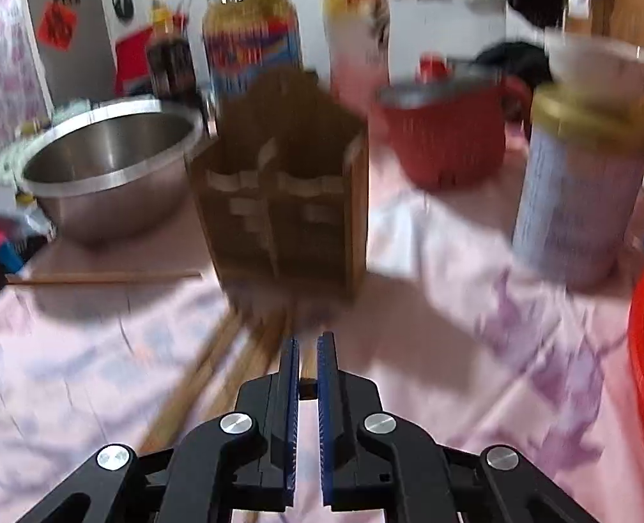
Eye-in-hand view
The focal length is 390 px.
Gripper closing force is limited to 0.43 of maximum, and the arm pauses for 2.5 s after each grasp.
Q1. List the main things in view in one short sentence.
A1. A metal bowl, a brown wooden holder, several sticks, a red lidded pot, some jars and a black gripper are on or above a patterned cloth.

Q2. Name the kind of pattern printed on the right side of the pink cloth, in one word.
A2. Floral

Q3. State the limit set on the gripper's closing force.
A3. 0.43 of maximum

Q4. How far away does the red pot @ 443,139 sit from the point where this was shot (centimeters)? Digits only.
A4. 42.8

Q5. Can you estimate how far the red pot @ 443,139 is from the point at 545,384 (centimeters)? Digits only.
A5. 29.2

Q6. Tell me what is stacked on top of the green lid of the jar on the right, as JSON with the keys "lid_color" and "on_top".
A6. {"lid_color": "yellow, not green", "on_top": "white bowl"}

